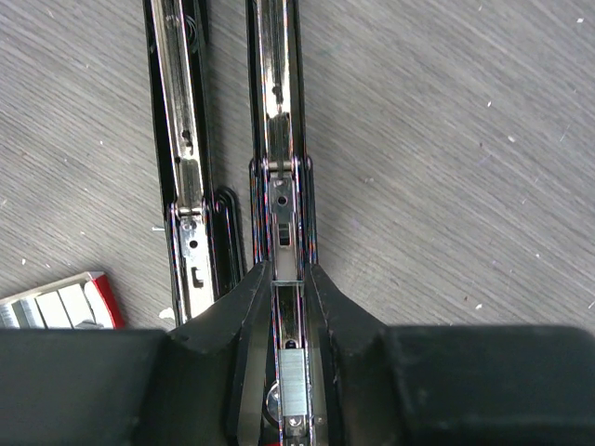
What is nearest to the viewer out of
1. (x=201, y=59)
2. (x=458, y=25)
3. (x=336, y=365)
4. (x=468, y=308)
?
(x=336, y=365)

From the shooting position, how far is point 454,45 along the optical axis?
0.180m

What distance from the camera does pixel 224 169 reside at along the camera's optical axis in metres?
0.189

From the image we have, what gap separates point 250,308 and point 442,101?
0.493ft

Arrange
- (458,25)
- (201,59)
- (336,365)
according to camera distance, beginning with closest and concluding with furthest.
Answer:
(336,365) → (201,59) → (458,25)

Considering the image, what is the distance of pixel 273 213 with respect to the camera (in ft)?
0.534

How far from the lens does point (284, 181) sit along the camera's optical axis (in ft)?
0.531

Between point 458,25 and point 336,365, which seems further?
point 458,25

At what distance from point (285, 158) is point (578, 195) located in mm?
158

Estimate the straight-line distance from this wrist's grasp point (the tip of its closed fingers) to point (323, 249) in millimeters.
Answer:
50

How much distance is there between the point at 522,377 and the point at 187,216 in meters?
0.150

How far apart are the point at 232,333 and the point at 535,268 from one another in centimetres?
18.8

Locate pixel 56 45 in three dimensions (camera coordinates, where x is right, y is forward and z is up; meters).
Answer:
(-0.117, 0.179, 0.090)

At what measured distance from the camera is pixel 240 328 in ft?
0.271

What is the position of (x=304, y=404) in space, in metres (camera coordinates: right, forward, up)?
(0.006, 0.173, -0.084)

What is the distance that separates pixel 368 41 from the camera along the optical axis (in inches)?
7.08

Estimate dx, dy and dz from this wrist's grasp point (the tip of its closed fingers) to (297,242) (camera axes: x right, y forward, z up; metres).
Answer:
(0.005, 0.015, 0.011)

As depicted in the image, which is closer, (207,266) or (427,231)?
(207,266)

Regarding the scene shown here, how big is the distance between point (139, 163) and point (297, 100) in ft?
0.290

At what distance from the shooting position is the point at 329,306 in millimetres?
97

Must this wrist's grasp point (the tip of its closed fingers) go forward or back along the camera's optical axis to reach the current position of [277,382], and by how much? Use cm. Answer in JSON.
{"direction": "forward", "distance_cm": 2.5}

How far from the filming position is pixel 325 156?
188 mm

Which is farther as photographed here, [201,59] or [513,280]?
[513,280]

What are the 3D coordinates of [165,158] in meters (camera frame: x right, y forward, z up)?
(-0.057, 0.163, 0.031)

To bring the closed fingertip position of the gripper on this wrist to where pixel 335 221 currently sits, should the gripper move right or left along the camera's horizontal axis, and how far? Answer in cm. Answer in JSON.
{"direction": "right", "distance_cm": 2.5}

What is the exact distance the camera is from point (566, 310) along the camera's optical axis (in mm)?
201

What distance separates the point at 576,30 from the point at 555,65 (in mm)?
18
